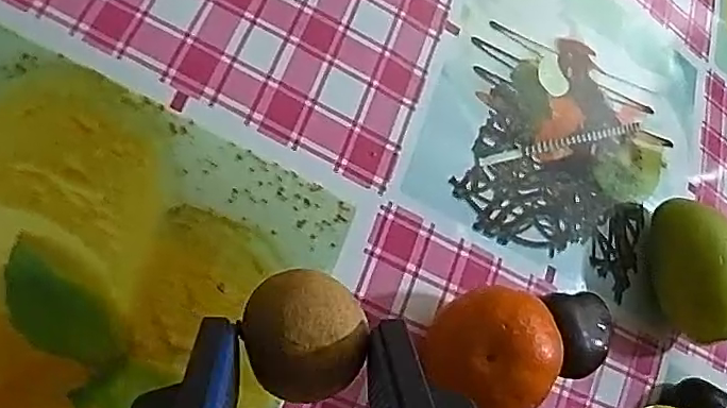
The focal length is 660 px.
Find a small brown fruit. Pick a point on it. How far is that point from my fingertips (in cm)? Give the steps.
Where the fingertips would meet: pixel (294, 335), depth ≈ 13.1 cm
Small brown fruit: pixel (306, 336), depth ≈ 11.7 cm
Ahead = object depth − fingertip depth = 11.7 − 13.1 = -1.4 cm
Right of the fingertips ≈ 0.2 cm
Down from the fingertips ≈ -0.3 cm
Distance = √(ahead² + right² + down²) = √((-1.4)² + 0.2² + (-0.3)²) = 1.4 cm
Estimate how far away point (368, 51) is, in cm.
19.2
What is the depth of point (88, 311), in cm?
15.1
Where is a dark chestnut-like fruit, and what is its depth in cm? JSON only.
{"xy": [582, 336], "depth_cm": 17.1}
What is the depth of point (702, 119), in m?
0.24
